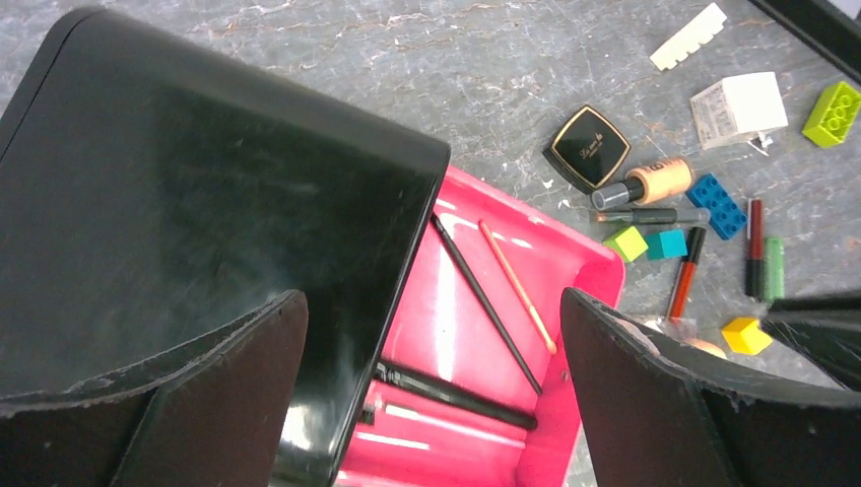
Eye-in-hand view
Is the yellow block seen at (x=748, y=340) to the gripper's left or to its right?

right

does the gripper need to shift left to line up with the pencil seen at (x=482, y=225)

No

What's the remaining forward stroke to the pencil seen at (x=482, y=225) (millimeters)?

106

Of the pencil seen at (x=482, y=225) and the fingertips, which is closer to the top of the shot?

The pencil seen at (x=482, y=225)

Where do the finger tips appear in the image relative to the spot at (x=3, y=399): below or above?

Above

